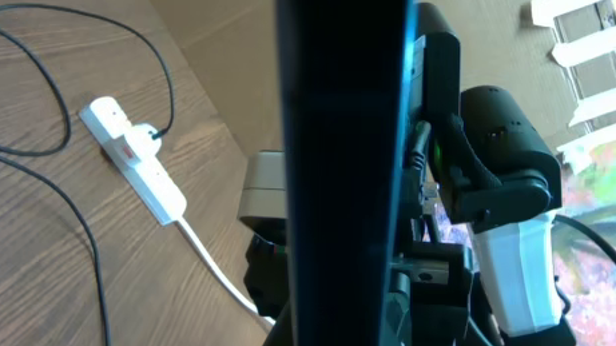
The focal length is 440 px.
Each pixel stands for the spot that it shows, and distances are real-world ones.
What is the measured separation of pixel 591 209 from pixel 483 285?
861mm

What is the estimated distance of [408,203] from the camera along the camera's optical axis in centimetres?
20.1

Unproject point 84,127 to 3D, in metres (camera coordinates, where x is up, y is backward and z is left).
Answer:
(0.063, -0.621, 0.308)

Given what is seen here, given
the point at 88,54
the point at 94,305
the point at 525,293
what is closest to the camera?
the point at 525,293

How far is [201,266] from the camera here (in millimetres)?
725

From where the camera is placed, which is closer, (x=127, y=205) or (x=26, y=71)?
(x=26, y=71)

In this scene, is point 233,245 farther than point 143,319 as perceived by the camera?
Yes

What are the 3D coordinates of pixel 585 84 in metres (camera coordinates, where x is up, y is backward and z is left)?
(0.193, -0.897, -0.607)

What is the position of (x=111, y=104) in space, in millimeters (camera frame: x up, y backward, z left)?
(100, -650, 285)

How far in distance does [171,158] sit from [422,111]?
2.041ft

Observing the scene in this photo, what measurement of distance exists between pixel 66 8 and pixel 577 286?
1.289 m

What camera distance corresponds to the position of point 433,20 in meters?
0.214

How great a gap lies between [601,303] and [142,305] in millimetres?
1144

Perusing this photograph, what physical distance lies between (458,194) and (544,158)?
53 millimetres

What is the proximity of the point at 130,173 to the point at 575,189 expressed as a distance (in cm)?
96.6

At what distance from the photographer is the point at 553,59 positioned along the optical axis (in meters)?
0.884

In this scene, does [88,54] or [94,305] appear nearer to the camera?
[94,305]

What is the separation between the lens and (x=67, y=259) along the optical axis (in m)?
0.512

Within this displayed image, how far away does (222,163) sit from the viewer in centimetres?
93.9

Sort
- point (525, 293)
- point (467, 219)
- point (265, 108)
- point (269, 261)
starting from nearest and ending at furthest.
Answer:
point (269, 261) → point (467, 219) → point (525, 293) → point (265, 108)

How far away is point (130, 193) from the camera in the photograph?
0.648m

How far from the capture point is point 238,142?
41.89 inches

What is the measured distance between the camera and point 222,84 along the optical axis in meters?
1.021
